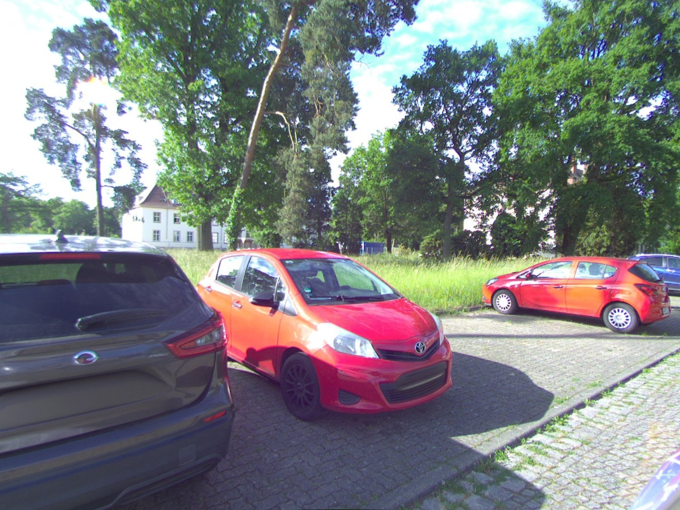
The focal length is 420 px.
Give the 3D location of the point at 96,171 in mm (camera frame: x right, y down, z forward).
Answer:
(-22393, -7430, 38823)

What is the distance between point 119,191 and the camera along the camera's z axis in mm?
38837

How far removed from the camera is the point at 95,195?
38.7 metres

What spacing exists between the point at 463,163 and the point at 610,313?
2700cm

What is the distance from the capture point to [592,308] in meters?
8.94

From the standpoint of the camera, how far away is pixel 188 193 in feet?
100

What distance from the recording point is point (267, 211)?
28481mm

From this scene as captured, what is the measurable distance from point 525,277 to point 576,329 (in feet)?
6.10

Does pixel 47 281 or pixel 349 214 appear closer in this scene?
pixel 47 281

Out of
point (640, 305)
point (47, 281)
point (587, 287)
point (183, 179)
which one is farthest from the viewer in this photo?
point (183, 179)

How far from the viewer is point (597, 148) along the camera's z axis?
3227cm

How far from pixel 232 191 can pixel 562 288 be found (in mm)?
23025

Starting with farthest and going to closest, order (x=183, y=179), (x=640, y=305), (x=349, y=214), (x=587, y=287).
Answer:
(x=349, y=214) > (x=183, y=179) > (x=587, y=287) > (x=640, y=305)

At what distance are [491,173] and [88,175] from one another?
3701 centimetres

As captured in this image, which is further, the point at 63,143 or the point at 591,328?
the point at 63,143

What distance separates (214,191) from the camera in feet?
96.8

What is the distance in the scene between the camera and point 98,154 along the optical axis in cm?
4166

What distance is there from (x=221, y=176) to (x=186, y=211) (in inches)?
129

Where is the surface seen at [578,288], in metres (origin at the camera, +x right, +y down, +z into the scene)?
(5.18, 0.70, 9.15)

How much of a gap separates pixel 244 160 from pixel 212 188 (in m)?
4.25

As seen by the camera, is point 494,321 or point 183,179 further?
point 183,179

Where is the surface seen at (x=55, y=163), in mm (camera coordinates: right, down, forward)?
(-26183, -8080, 38917)

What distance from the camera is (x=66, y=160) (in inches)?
1561
